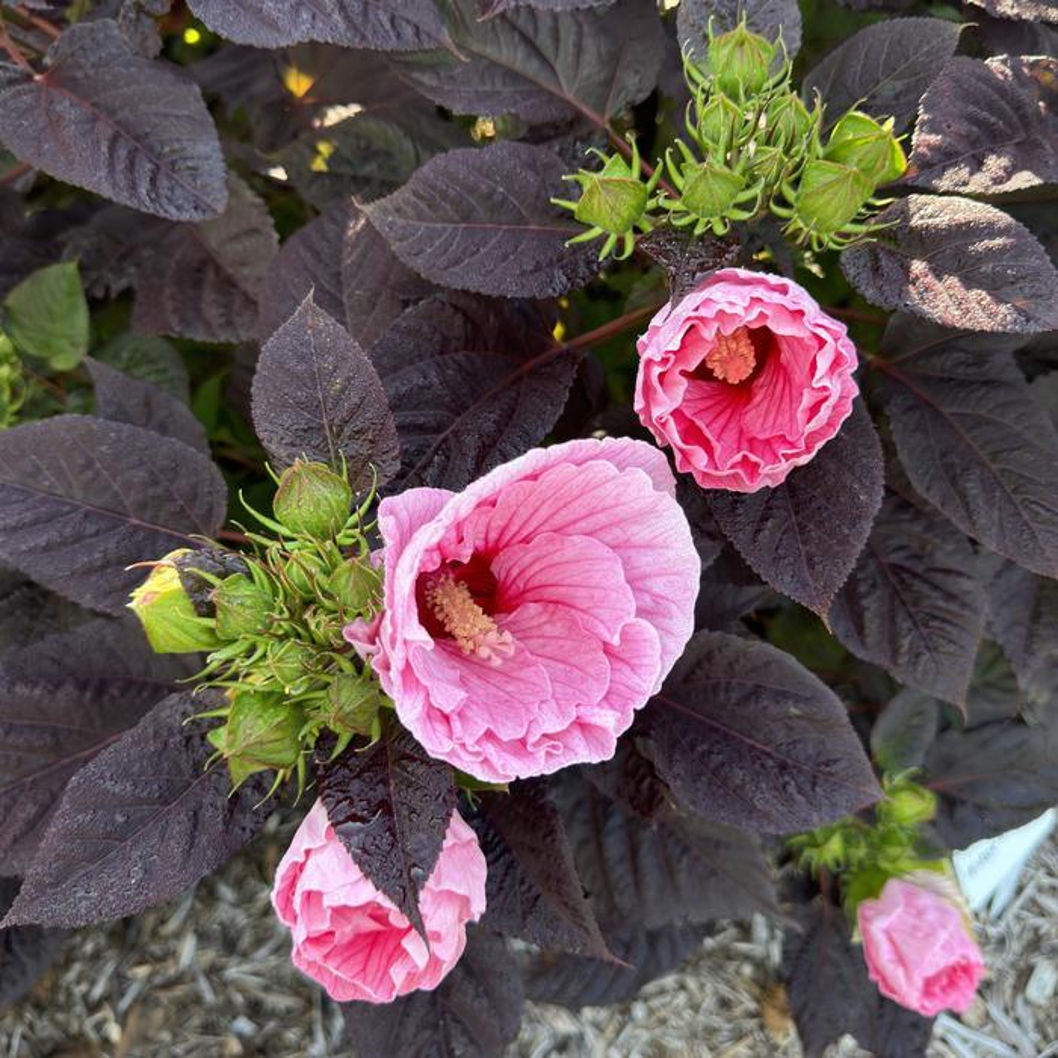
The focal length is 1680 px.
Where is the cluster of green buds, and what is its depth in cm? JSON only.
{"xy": [747, 157], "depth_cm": 77.5}
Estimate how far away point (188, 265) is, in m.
1.073
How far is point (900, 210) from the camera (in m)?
0.832
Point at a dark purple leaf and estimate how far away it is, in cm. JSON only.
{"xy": [757, 738], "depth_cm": 87.5}
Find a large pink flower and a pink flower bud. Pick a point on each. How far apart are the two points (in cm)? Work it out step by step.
Large pink flower: pixel (534, 605), depth ≈ 73.7 cm
Pink flower bud: pixel (368, 916), depth ≈ 74.1 cm
Offset in the image plane ≈ 15.6 cm
Depth offset = 74.1 - 73.7 = 0.4 cm
Total distance = sqrt(offset in the image plane^2 + depth offset^2) = sqrt(15.6^2 + 0.4^2) = 15.6 cm
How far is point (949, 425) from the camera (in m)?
0.904
